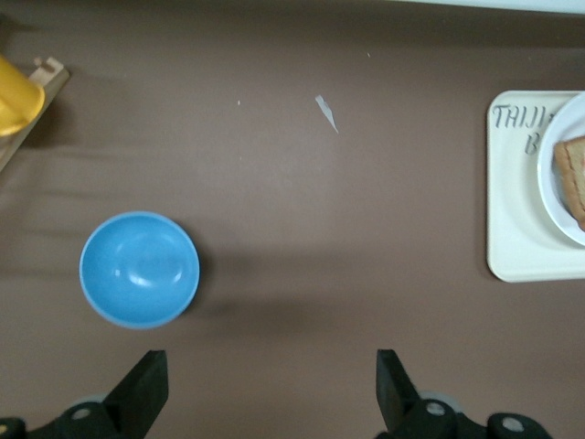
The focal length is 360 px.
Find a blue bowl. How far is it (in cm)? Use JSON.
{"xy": [139, 264], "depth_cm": 44.5}
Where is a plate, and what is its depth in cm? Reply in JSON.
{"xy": [568, 125], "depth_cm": 48.2}
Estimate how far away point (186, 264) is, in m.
0.445
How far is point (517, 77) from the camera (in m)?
0.491
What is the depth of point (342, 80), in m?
0.468
